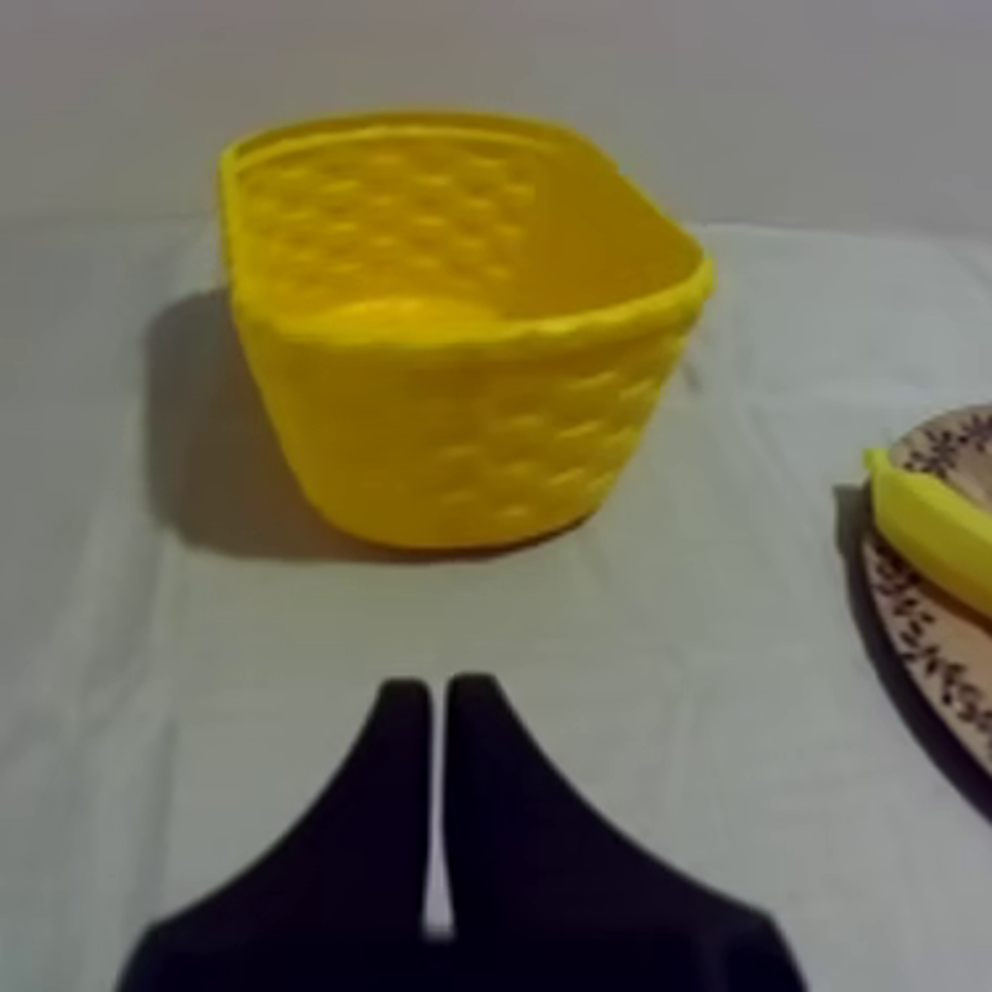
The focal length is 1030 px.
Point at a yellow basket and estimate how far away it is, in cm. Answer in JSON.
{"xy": [470, 283], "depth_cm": 56.8}
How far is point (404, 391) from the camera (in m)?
0.355
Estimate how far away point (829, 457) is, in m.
0.482
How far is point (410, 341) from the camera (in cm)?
34.1
